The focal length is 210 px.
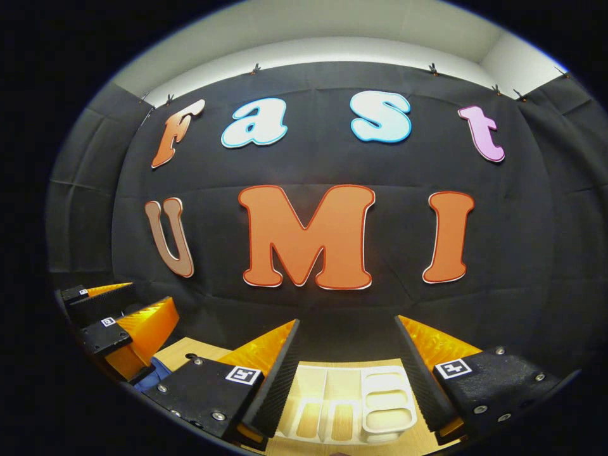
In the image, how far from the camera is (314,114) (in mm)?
493

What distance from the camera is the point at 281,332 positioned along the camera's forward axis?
129 mm

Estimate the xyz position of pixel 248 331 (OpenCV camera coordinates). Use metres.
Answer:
(-0.205, 0.392, 0.591)

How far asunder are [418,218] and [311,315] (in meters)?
0.419

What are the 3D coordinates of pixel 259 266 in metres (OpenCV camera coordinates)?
(-0.122, 0.116, 0.528)

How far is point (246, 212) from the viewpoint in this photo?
0.529m

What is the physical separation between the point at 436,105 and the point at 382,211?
0.453m

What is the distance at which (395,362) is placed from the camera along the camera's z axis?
0.526 meters

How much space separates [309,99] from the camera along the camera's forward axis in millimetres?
497

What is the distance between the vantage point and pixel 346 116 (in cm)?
47.6

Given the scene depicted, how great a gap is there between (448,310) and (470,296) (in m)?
0.088

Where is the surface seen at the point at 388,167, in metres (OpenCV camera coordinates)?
(0.205, -0.174, 0.454)

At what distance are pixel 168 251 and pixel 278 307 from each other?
44.3cm

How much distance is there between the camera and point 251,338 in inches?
23.32

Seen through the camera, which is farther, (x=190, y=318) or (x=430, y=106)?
(x=190, y=318)

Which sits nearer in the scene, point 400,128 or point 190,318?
point 400,128

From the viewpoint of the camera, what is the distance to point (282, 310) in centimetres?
54.4

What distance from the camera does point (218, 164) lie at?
548 mm

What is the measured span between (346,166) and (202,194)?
428 mm

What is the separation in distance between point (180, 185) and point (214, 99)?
1.312 ft
